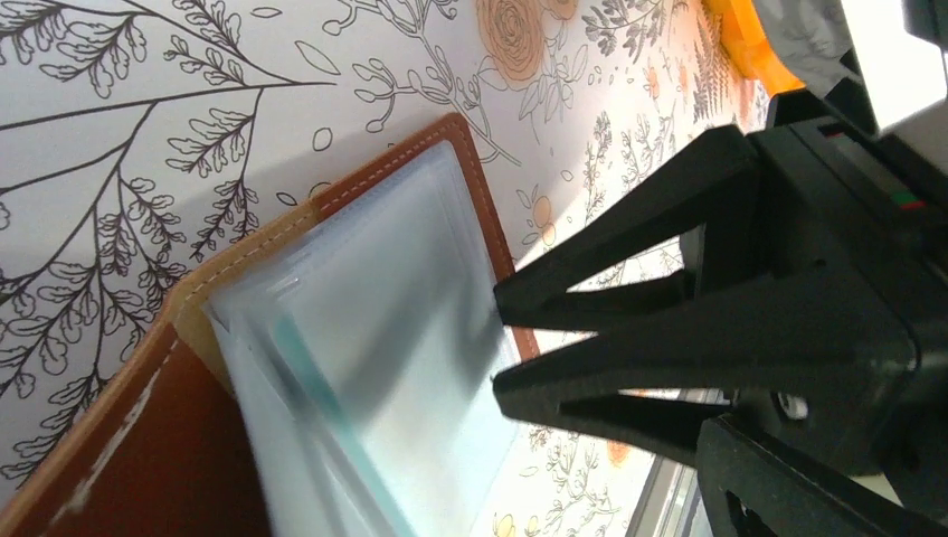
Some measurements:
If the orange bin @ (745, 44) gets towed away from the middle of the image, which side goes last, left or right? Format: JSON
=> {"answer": "left"}
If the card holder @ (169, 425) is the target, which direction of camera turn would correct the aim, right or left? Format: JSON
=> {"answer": "left"}
